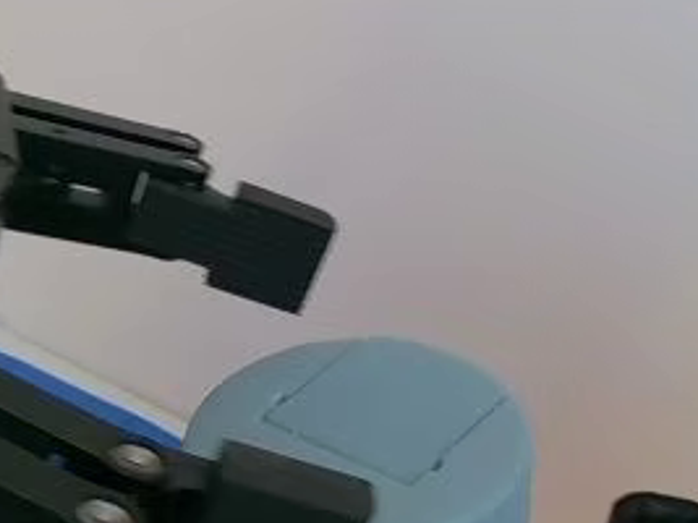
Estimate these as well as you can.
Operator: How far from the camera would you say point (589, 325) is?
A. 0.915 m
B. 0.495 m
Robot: B.
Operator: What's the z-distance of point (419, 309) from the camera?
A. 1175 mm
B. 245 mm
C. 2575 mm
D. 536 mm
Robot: D.
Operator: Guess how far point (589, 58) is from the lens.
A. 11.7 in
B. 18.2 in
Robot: B.
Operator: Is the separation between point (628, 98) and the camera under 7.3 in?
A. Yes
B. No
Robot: B.
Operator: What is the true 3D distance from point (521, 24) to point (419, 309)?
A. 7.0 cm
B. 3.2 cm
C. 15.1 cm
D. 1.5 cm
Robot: C.
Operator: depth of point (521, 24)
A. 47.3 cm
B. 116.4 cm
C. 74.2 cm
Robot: A.
